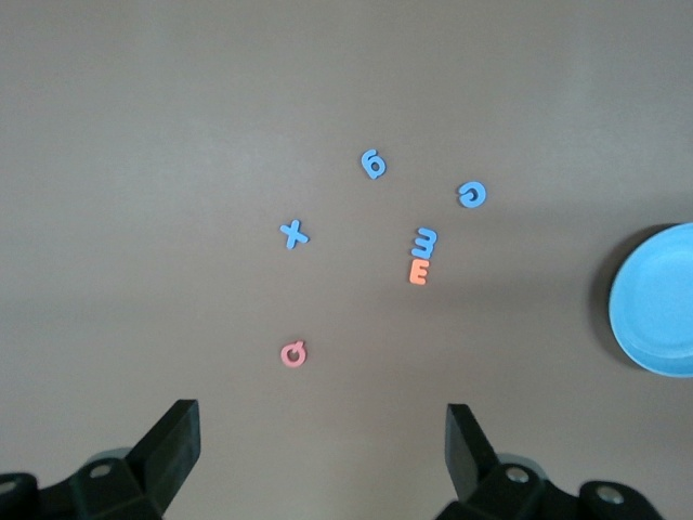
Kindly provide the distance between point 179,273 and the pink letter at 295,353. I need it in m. Best guess: 0.189 m.
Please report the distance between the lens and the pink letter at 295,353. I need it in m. 0.570 m or so.
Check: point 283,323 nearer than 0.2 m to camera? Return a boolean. false
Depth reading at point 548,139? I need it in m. 0.512 m from the camera.
